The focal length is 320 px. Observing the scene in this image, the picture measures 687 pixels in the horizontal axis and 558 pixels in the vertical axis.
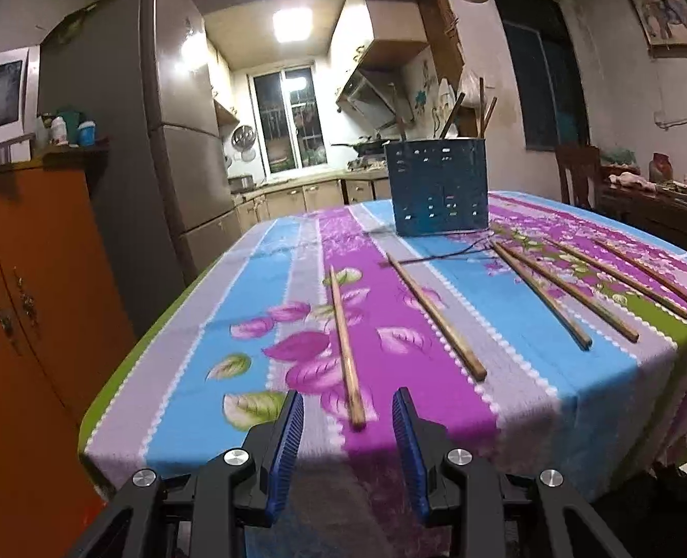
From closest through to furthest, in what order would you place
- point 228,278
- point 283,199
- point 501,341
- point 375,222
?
1. point 501,341
2. point 228,278
3. point 375,222
4. point 283,199

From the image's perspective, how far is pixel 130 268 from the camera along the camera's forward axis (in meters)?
0.876

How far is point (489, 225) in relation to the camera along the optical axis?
47.9cm

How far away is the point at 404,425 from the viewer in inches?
3.62

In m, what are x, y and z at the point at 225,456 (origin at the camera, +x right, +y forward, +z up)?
(-0.032, 0.070, -0.046)

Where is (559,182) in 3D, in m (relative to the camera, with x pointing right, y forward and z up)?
(1.458, 1.720, 0.703)

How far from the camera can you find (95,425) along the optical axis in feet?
0.523

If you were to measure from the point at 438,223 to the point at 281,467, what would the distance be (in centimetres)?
42.6

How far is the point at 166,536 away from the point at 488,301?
0.854ft

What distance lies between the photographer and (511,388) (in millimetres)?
148

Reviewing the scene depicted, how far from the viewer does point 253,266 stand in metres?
0.451

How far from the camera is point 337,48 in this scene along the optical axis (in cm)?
248.4

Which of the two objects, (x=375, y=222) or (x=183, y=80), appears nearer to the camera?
(x=375, y=222)

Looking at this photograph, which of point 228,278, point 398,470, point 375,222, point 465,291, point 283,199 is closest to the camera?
point 398,470

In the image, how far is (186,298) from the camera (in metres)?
0.374

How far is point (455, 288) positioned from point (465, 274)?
3.5cm

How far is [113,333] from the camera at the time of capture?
0.745 metres

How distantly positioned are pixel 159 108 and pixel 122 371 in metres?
0.861

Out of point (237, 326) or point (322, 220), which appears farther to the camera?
point (322, 220)

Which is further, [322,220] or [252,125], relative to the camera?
[252,125]

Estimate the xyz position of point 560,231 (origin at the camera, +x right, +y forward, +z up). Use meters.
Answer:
(0.342, 0.414, 0.086)

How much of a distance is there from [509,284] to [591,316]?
0.088 metres

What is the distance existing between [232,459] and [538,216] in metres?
0.625
